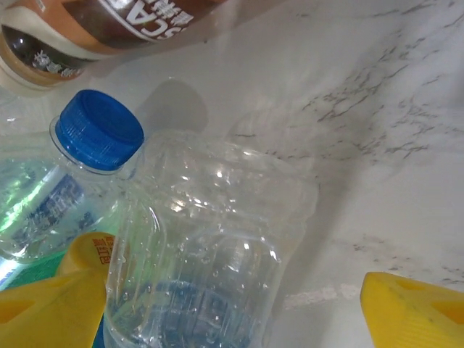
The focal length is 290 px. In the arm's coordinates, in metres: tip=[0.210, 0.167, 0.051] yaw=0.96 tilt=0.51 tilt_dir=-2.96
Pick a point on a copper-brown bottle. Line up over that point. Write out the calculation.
Copper-brown bottle: at (108, 22)
Going straight down, the gripper lands at: (266, 248)
Error right in the image ≈ -0.049 m
Error up in the image ≈ 0.090 m
Image right, in the arm's axes = (cos(yaw), sin(yaw)) = (cos(0.96), sin(0.96)) = (0.574, 0.819)
Image up, in the arm's axes = (-sin(yaw), cos(yaw)) = (-0.819, 0.574)
Move = error right × image right + error up × image up = -0.049 × (0.574, 0.819) + 0.090 × (-0.819, 0.574) = (-0.102, 0.012) m
Target = tip + move = (0.210, 0.167) + (-0.102, 0.012) = (0.108, 0.179) m
Distance to move = √((-0.102)² + 0.012²) = 0.103 m
Lined up before moving (within 0.02 m)? 0.103 ≥ 0.02, so no
